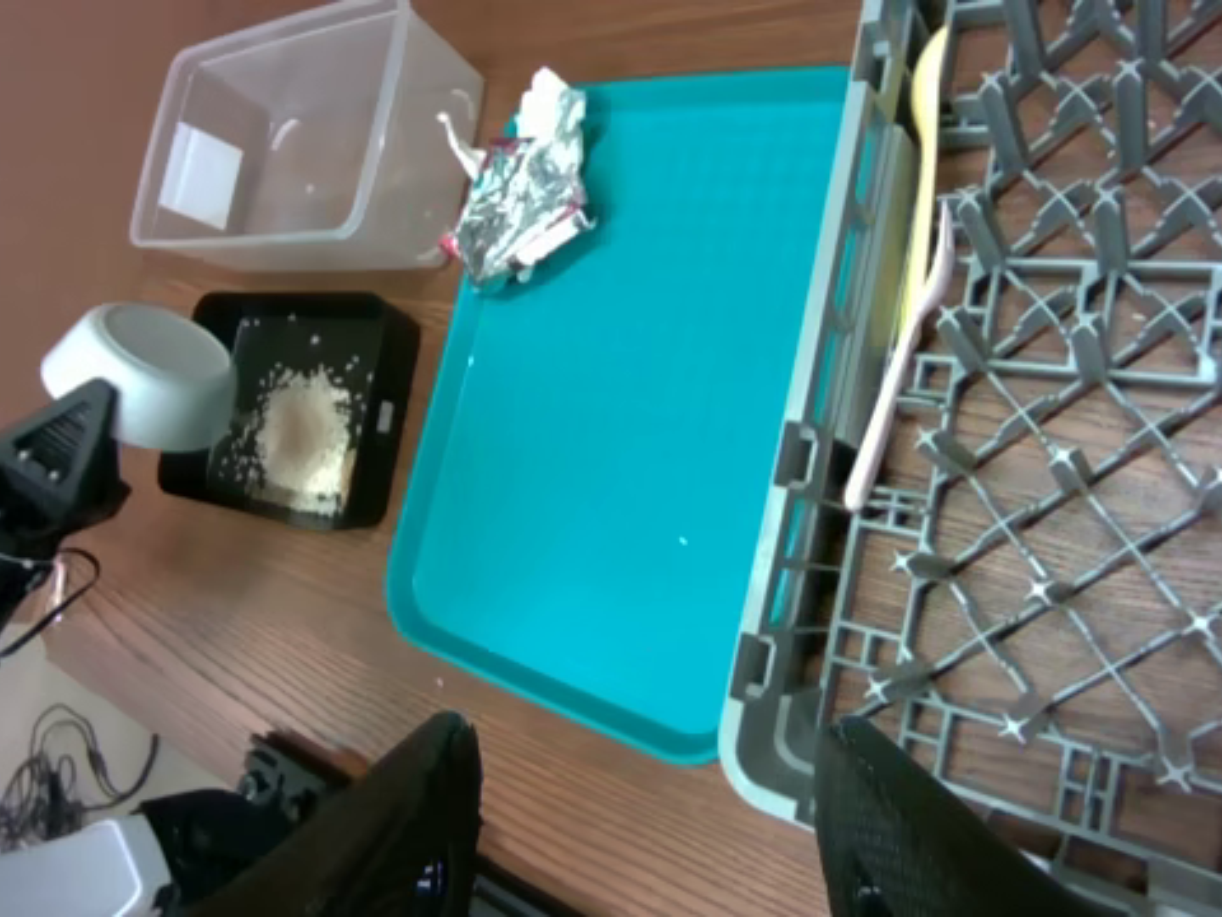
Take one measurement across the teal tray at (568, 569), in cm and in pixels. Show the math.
Actual span: about 41.5 cm
Edge pixels: (543, 704), (668, 80)
Span in the image = sqrt((668 - 543)^2 + (704 - 80)^2) = 636 px
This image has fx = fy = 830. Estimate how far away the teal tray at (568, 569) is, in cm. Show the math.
Depth = focal length * actual span / span in the image = 830 * 41.5 / 636 = 54.2 cm
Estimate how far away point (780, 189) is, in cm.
50.1
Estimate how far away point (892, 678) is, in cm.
39.7
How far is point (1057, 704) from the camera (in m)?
0.373
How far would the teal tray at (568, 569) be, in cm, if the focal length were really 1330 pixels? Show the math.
Depth = focal length * actual span / span in the image = 1330 * 41.5 / 636 = 86.8 cm
